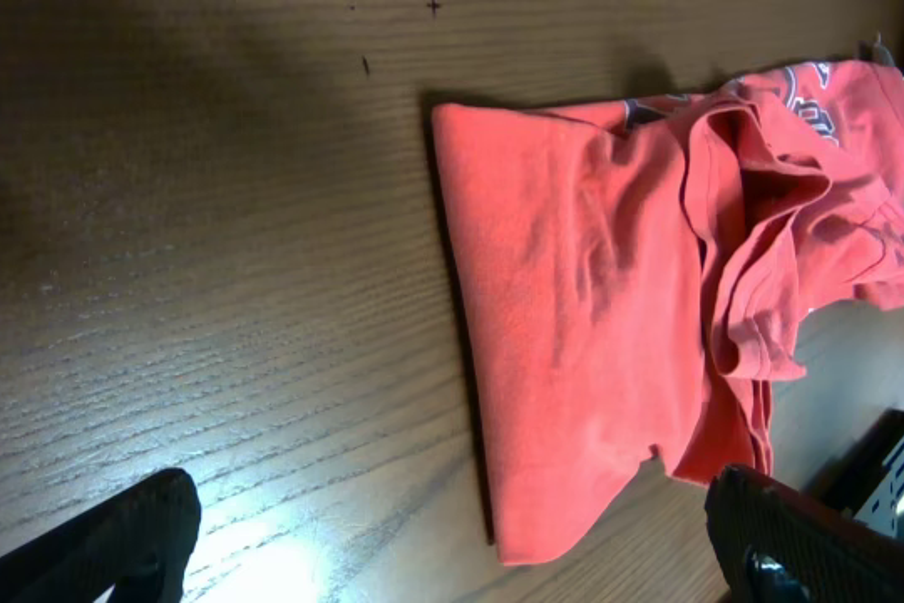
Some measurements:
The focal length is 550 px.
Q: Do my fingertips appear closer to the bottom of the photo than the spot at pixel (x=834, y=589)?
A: No.
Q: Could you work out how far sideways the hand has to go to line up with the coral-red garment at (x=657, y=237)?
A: About 8.6 cm right, I think.
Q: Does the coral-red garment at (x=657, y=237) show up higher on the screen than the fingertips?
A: Yes.
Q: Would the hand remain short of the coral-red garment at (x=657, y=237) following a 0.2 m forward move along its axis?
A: No
